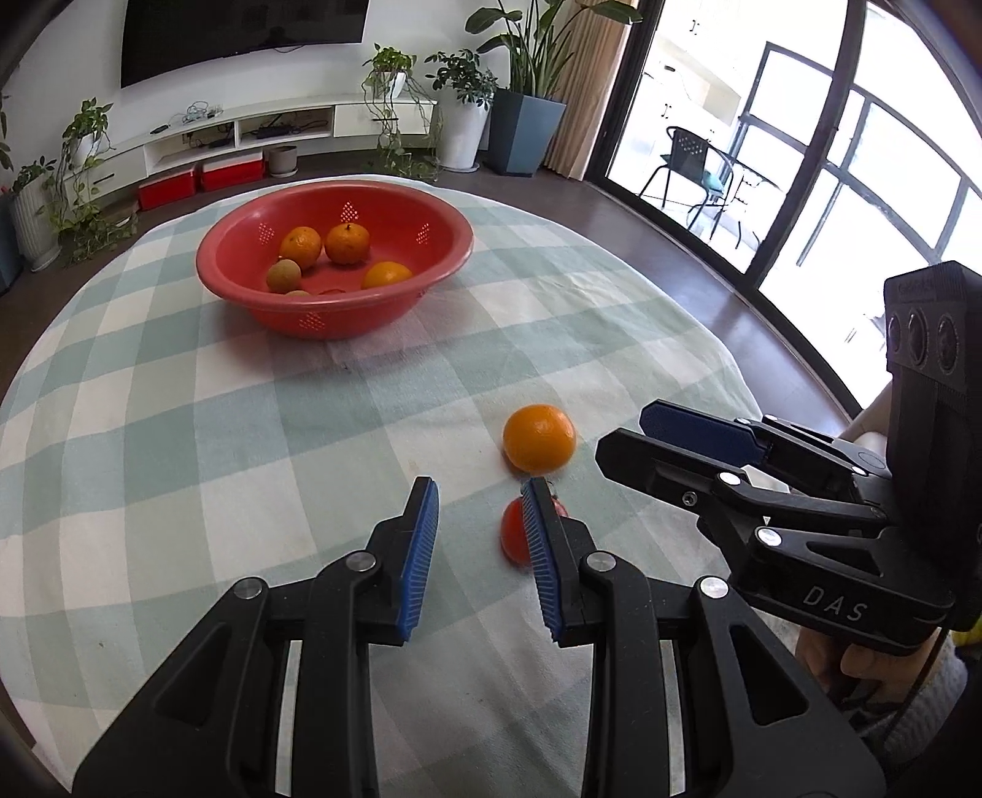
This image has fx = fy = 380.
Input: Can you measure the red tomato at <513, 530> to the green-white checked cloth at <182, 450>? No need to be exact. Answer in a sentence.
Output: Going straight from the red tomato at <513, 530> to the green-white checked cloth at <182, 450> covers 7 inches.
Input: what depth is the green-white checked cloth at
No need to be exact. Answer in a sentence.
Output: From where the picture was taken, the green-white checked cloth is about 6 inches away.
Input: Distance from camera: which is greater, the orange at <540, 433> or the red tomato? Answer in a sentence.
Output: Checking the orange at <540, 433> against the red tomato, the farther from the camera turns out to be the orange.
